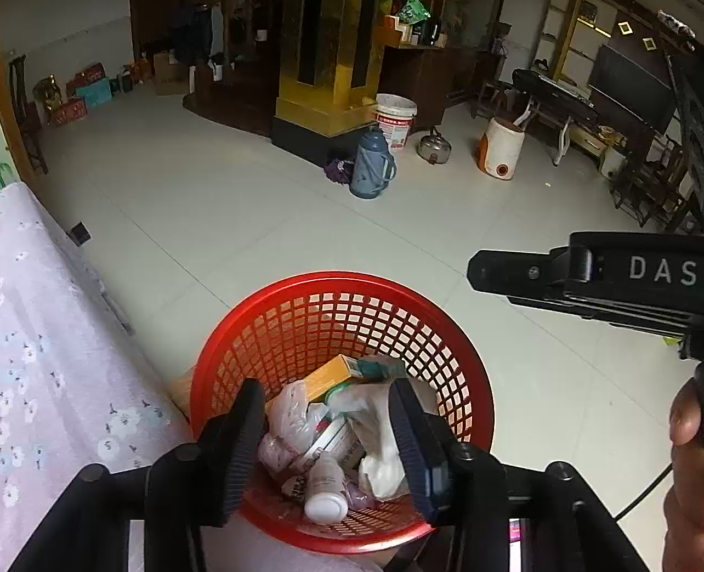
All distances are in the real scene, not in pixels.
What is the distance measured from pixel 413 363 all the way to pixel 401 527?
15.6cm

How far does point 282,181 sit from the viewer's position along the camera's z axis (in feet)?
5.787

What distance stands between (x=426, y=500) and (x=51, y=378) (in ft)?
0.969

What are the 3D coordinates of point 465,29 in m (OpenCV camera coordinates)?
(1.417, -3.072, 3.017)

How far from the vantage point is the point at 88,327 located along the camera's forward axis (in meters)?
0.232

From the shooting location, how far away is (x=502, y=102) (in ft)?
10.243

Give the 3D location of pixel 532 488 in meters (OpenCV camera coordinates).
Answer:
(0.046, 0.050, 0.064)

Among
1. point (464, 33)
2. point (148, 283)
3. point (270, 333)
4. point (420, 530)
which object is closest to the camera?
point (420, 530)

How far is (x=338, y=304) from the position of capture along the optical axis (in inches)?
11.26

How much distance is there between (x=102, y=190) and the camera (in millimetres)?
1577

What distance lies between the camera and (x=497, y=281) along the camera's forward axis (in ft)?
0.441

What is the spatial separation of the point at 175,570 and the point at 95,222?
1.931 meters

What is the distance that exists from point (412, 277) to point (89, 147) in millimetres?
2639

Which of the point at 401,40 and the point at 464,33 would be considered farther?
the point at 464,33

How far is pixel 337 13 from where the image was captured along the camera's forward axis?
4.105 ft

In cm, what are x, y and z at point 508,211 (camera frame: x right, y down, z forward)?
(99.1, -47.3, 193.4)

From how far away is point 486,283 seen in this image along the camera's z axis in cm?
13.9

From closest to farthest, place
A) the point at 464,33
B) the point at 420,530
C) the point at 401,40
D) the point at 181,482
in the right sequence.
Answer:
the point at 181,482 < the point at 420,530 < the point at 401,40 < the point at 464,33

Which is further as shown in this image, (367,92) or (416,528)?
(367,92)

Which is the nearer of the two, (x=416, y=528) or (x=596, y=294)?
(x=596, y=294)

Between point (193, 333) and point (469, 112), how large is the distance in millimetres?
3577

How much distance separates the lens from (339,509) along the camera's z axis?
0.191 metres

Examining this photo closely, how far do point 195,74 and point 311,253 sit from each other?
246.3 centimetres
